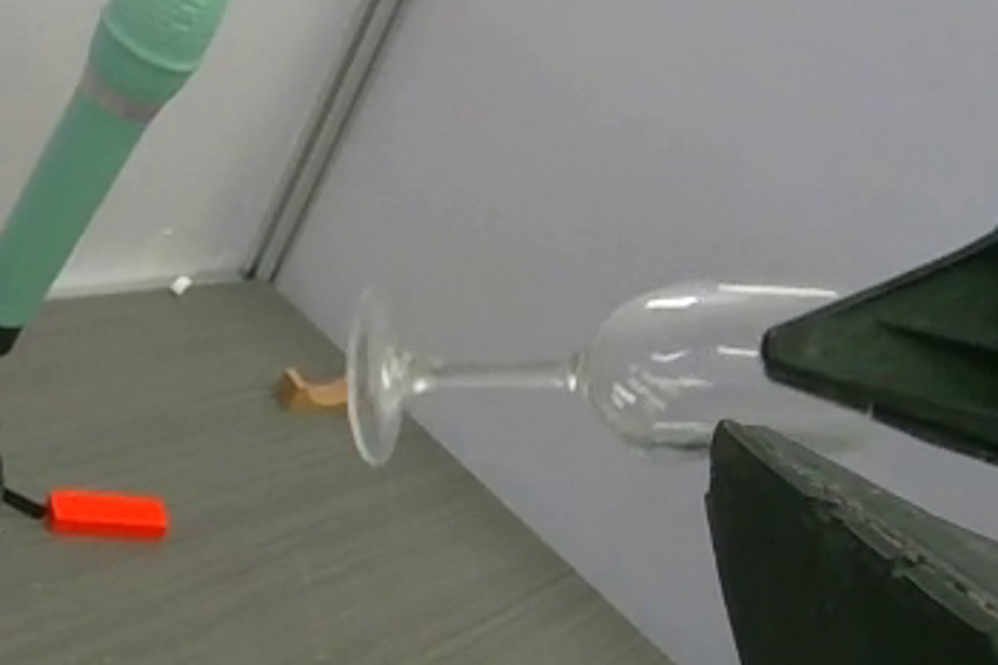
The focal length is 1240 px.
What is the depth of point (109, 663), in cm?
69.9
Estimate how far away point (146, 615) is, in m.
0.74
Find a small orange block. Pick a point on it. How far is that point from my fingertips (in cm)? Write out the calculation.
Where the fingertips would meet: at (344, 435), depth ~ 14.9 cm
Small orange block: at (89, 515), depth ~ 77.8 cm
Forward = object depth - fingertip depth = 77.8 - 14.9 = 62.9 cm
Right of the fingertips ~ -17.4 cm
Down from the fingertips ~ 12.8 cm
Total distance = sqrt(forward**2 + right**2 + down**2) = sqrt(62.9**2 + (-17.4)**2 + 12.8**2) = 66.5 cm
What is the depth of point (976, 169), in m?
0.81
